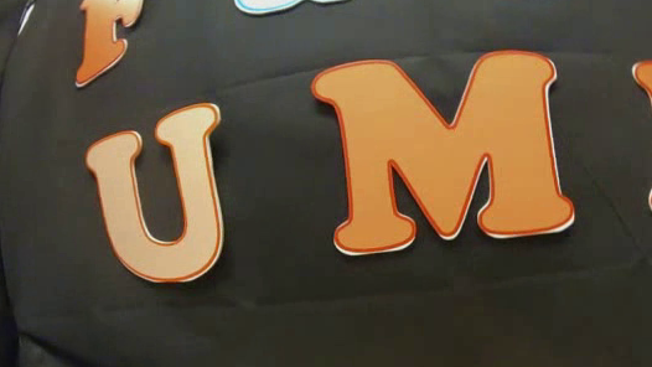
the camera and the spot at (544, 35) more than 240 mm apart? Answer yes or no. Yes.
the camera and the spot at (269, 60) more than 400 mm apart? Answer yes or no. Yes.
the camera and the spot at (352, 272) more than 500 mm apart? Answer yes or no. Yes.
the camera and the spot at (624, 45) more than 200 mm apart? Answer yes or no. Yes.
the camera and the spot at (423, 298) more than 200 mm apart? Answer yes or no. Yes.
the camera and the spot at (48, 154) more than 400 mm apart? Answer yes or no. Yes.
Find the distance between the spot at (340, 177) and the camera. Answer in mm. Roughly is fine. ~608 mm.
